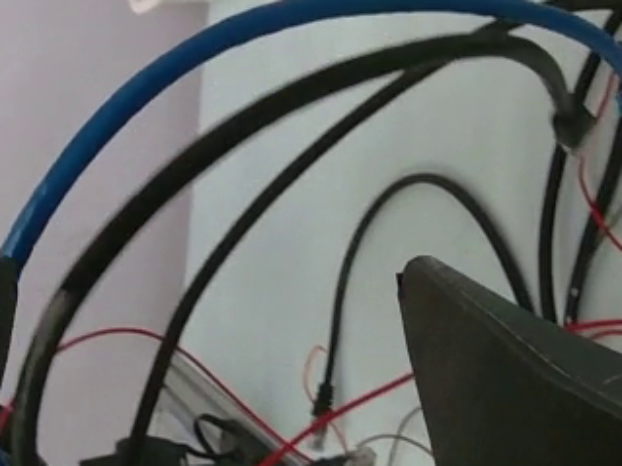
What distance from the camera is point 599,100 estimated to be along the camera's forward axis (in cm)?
34.7

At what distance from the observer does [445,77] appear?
44.4cm

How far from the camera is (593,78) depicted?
350 mm

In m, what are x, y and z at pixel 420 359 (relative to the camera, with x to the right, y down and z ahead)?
(0.019, 0.023, 0.143)

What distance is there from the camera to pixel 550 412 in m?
0.090

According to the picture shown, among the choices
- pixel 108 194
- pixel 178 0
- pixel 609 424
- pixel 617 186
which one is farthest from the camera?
pixel 108 194

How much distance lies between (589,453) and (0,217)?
0.780m

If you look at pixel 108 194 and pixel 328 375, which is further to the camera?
pixel 108 194

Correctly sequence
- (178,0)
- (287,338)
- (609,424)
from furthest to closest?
(178,0)
(287,338)
(609,424)

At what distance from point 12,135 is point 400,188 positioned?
0.479 meters

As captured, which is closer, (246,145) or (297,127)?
(297,127)

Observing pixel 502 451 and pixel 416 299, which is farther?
pixel 416 299

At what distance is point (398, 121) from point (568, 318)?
176 mm

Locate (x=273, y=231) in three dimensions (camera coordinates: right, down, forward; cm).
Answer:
(-3.2, -0.2, 63.6)

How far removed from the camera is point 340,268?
1.770ft

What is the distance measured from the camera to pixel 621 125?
1.088 feet

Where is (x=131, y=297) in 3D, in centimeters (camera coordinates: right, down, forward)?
(-20.4, 7.3, 85.3)

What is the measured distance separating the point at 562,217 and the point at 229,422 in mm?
406

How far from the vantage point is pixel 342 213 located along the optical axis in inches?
21.23

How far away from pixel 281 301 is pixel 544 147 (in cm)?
29.3

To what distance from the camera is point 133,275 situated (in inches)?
33.53

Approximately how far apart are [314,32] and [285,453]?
31.7 centimetres

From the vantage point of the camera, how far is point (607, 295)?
13.49 inches
